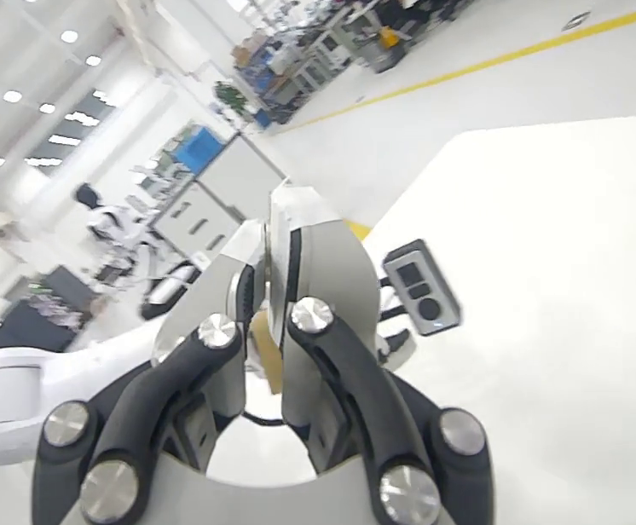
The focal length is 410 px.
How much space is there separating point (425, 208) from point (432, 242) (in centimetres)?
9.4

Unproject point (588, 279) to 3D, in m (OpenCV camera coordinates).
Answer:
(0.238, 0.014, 0.395)

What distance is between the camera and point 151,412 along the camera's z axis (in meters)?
0.070

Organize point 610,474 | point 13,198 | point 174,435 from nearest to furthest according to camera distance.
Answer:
point 174,435
point 610,474
point 13,198

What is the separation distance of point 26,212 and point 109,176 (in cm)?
134.3

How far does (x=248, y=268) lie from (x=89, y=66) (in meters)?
6.793

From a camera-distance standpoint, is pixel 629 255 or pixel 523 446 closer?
pixel 523 446

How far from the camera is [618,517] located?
10.80 inches

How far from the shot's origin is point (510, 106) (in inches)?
87.96

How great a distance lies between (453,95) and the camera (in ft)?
9.579

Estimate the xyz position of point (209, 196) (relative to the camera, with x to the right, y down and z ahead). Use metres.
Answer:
(-0.629, -0.400, 2.412)

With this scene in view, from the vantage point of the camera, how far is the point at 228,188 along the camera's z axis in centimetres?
242.2

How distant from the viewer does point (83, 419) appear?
69 mm

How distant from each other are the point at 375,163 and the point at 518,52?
1.112 meters

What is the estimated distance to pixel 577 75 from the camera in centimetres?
196.0

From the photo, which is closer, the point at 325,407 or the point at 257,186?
the point at 325,407

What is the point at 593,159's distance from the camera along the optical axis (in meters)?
0.481

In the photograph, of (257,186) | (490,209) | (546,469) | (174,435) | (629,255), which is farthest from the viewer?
(257,186)

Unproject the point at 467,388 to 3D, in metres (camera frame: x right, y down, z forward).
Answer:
(0.139, 0.115, 0.413)

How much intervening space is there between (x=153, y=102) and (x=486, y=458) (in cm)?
640.9

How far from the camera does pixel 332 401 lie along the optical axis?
0.276 ft

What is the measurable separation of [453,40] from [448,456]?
4.323 meters

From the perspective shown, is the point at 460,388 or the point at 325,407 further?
the point at 460,388
